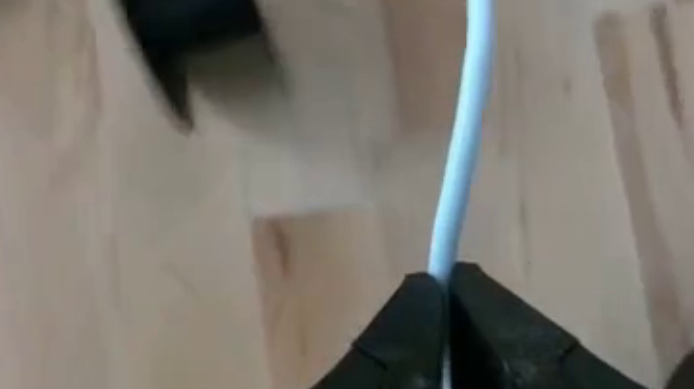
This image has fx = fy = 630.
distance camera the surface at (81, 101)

221 millimetres

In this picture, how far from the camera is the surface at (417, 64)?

221 millimetres

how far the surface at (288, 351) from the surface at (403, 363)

151 millimetres

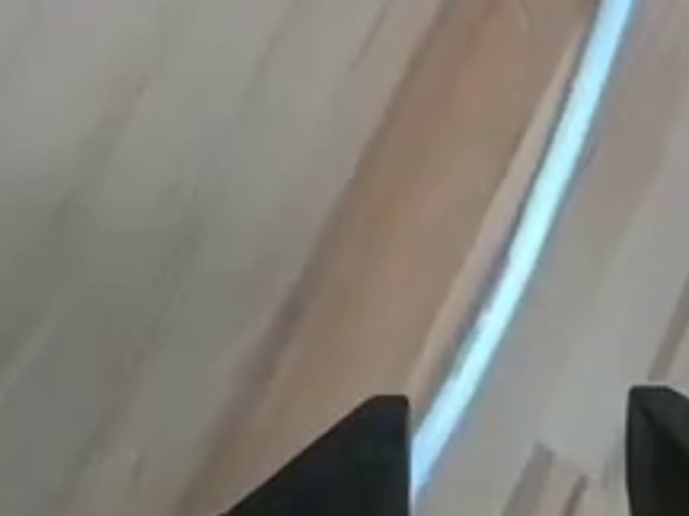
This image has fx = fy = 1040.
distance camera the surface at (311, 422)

135 millimetres

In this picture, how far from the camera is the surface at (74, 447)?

109 millimetres

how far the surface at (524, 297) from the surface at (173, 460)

70 millimetres

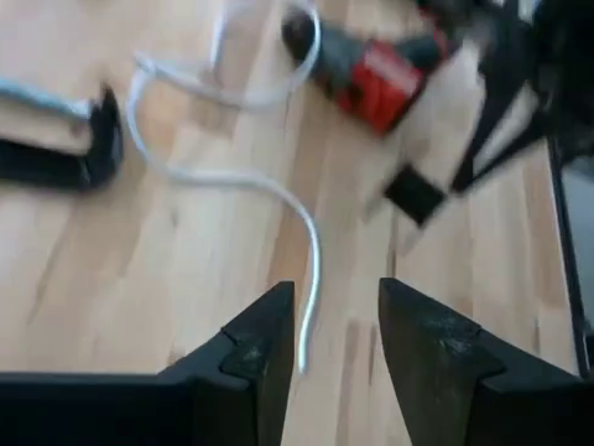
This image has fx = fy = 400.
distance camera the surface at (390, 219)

389 millimetres

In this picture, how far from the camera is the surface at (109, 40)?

344 millimetres

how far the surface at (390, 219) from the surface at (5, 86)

330 millimetres

